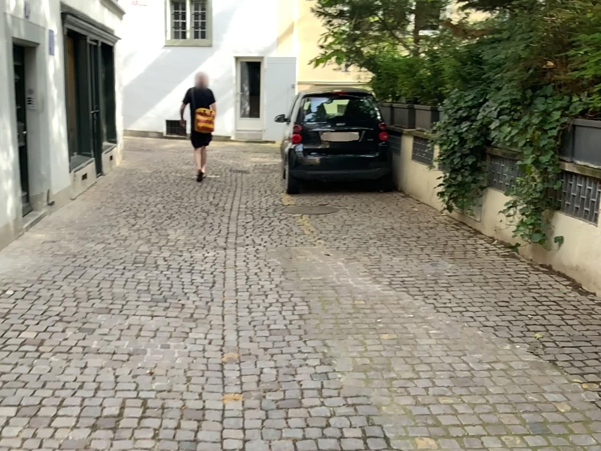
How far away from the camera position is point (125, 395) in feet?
11.3

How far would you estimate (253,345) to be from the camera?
422 cm

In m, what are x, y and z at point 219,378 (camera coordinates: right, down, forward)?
(-0.42, 0.80, 3.71)

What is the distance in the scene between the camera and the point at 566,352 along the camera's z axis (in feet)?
13.8

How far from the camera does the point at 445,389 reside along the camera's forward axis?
3651 mm

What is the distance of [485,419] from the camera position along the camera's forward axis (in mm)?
3324

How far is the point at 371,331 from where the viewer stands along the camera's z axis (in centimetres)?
450

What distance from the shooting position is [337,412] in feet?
11.0

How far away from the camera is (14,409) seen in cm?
322

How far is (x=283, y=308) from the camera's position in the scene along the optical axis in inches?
195
